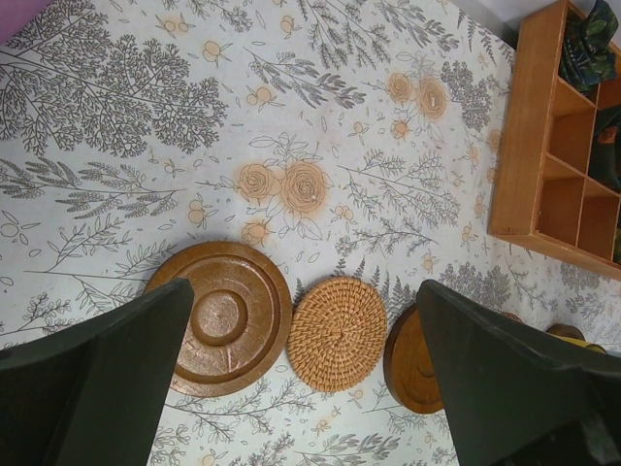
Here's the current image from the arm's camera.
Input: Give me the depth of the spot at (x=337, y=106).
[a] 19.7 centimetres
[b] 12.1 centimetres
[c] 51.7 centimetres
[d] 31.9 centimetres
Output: d
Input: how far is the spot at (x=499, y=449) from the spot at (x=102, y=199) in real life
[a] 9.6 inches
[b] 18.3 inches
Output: a
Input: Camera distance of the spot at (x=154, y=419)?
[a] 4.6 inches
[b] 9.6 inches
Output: a
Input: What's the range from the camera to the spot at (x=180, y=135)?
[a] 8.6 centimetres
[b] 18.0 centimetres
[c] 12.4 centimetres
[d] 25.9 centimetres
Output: d
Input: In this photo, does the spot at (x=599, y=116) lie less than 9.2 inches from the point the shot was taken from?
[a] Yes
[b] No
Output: b
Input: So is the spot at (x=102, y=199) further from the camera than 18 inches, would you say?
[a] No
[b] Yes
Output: a
